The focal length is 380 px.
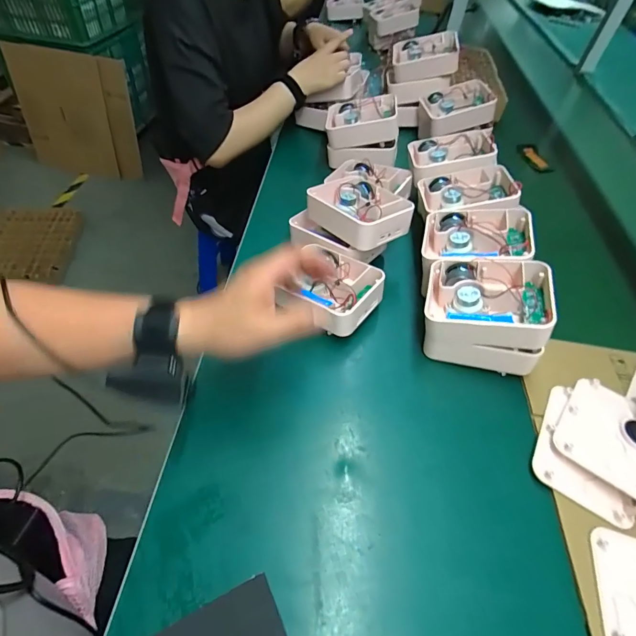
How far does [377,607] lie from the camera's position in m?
0.32

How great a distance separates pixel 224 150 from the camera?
693mm

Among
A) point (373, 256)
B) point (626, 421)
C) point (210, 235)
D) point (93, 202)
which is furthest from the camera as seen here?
point (93, 202)

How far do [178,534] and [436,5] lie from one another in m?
1.93

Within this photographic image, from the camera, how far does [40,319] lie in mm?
313

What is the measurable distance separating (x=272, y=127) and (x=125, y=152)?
1290 mm

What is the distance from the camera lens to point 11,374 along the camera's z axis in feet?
1.05

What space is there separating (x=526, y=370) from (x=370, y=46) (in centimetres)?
113.8

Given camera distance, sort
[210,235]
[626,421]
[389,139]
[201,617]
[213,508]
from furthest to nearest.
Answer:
[210,235]
[389,139]
[626,421]
[213,508]
[201,617]

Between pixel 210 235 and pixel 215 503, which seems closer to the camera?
pixel 215 503

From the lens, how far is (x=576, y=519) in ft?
1.18

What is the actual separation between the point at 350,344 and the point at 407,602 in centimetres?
26.3

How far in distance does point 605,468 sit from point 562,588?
0.408 ft

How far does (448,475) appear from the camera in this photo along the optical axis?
0.39m

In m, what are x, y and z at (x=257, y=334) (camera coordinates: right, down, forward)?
(-0.051, 0.014, 0.323)

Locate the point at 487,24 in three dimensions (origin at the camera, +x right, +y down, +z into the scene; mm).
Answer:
(887, -1532, 1991)

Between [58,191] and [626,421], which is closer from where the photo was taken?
[626,421]

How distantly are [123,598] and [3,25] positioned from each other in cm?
206.0

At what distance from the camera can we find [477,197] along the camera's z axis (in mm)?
553

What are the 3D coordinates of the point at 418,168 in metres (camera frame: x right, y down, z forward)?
(0.162, -0.240, 0.612)

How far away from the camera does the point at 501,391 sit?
17.50 inches

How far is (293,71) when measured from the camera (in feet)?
2.40

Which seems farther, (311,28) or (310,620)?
(311,28)
